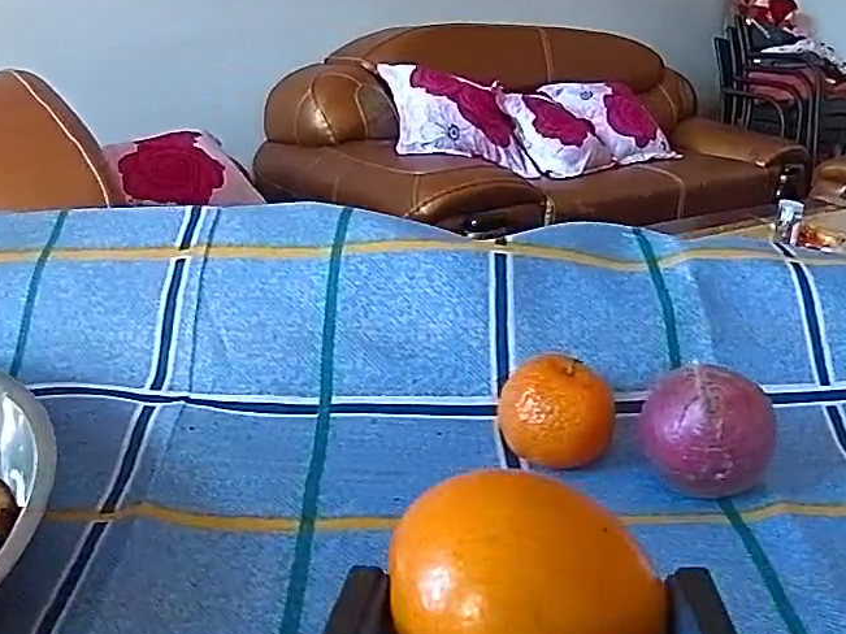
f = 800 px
### Suppose the image is cut in two down the middle and only the right piece is saved. Is the tangerine @ <556, 408> in the saved piece?
[A] yes
[B] no
[A] yes

### Suppose a detector swapped the horizontal pixel positions of the purple round fruit @ <706, 447> and the tangerine @ <556, 408>, with x growing rightward. Would the x-value it gives the tangerine @ <556, 408> be too large or too small?
[A] too large
[B] too small
[A] too large

### Were the photo reflected across its vertical midline, where would the purple round fruit @ <706, 447> end up, right or left?
[A] right
[B] left
[B] left

